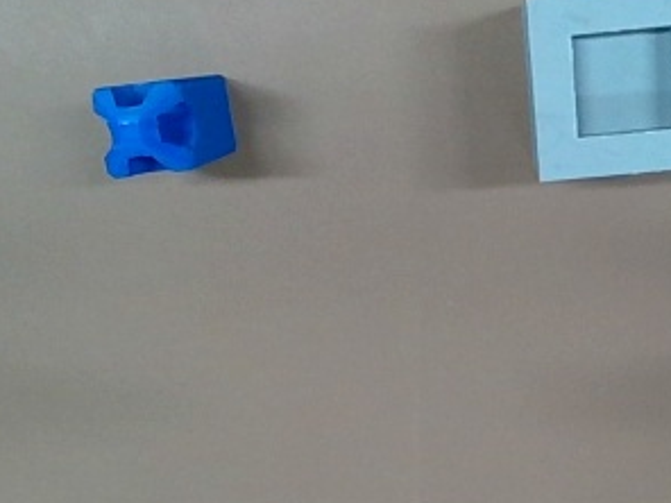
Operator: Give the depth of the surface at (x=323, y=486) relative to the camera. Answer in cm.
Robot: Looking through the camera, the surface at (x=323, y=486) is about 57.5 centimeters away.
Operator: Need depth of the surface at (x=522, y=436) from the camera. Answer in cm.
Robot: The distance from the camera to the surface at (x=522, y=436) is 54.6 centimeters.
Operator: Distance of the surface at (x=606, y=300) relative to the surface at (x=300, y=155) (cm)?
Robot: A straight line from the surface at (x=300, y=155) to the surface at (x=606, y=300) would be 20.4 centimeters long.
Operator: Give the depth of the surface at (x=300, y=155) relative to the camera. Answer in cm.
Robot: The camera is separated from the surface at (x=300, y=155) by 52.8 centimeters.
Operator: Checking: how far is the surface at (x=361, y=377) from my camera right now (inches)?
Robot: From where the picture was taken, the surface at (x=361, y=377) is about 21.8 inches away.
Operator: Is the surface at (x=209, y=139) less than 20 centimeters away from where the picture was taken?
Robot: nope
